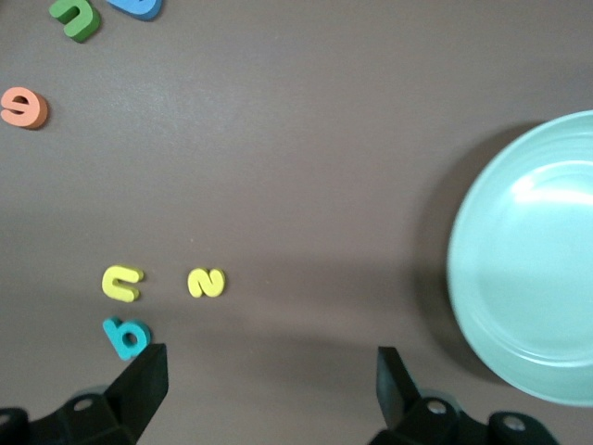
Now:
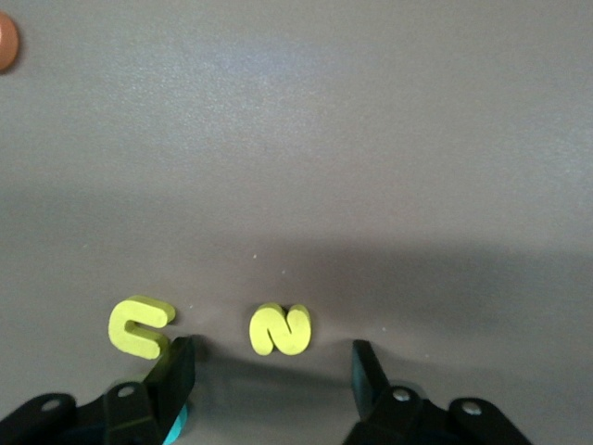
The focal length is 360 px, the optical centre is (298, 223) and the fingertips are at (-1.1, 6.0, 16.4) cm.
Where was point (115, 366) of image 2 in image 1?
[105, 308]
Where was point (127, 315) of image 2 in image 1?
[113, 275]
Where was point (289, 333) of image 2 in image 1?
[211, 283]
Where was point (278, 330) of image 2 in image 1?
[204, 282]
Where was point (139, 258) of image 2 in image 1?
[121, 241]
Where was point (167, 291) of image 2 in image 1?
[138, 260]
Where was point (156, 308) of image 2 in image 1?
[131, 270]
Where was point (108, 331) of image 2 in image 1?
[102, 285]
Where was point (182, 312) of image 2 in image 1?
[147, 273]
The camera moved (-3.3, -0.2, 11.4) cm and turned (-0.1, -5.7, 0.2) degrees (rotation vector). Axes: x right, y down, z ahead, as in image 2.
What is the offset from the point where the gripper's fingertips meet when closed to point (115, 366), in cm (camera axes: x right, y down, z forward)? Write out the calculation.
In image 1: (105, 308)
Lens distortion: small
Corrected for the turn = (105, 308) rotated by (0.1, 5.7, -0.2) degrees = (149, 304)
Parallax in y = 304 - 366 = -62 px
Pixels from centre = 304 - 223 = 81 px
Depth = (focal length * move down - pixels from centre * move ahead) / parallax = (360 * (-0.2) - 81 * 11.4) / (-62) = (-72 - 923.4) / (-62) = -995.4 / (-62) = 16.1 cm
Right of the camera ≈ -8.4 cm
Down from the camera ≈ 6.4 cm
Offset = (right, down, depth) - fingertips = (-8.4, 6.4, 16.1) - (-1.1, 6.0, 16.4) = (-7.3, 0.4, -0.3) cm
Is that point where the fingertips would close? no
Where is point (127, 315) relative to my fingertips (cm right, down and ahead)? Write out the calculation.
In image 1: (113, 275)
Lens distortion: small
Corrected for the turn = (113, 275) rotated by (0.1, 5.7, -0.2) degrees = (156, 273)
Parallax in y = 273 - 315 = -42 px
Pixels from centre = 273 - 223 = 50 px
Depth = (focal length * move down - pixels from centre * move ahead) / parallax = (360 * (-0.2) - 50 * 11.4) / (-42) = (-72 - 570) / (-42) = -642 / (-42) = 15.3 cm
Right of the camera = (x - centre x) * depth / focal length = (127 - 298) * 15.3 / 360 = -7.3 cm
Down from the camera = (y - centre y) * depth / focal length = (315 - 223) * 15.3 / 360 = 3.9 cm
Offset = (right, down, depth) - fingertips = (-7.3, 3.9, 15.3) - (-1.1, 6.0, 16.4) = (-6.2, -2.1, -1.1) cm
Is that point where the fingertips would close? no
